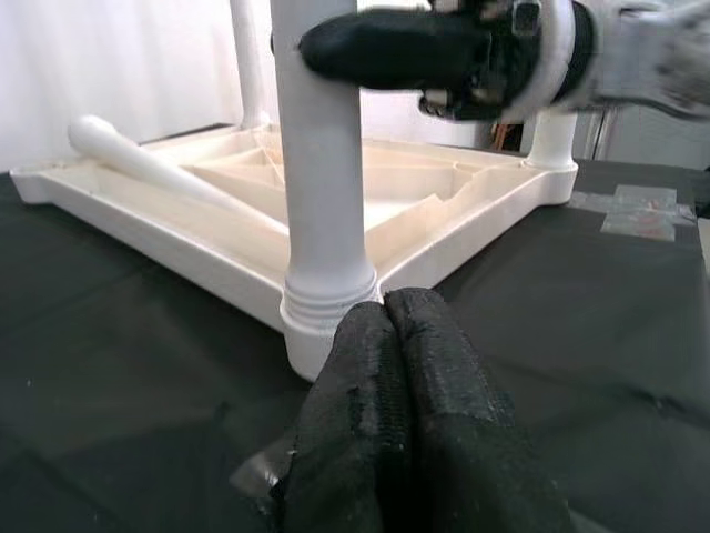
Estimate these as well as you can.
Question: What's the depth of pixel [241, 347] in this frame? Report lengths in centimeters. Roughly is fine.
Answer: 26

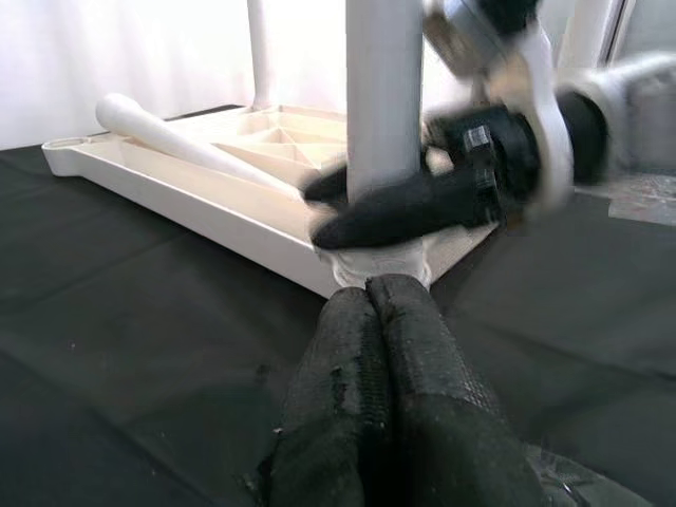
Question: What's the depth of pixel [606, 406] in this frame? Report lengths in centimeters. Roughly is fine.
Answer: 20

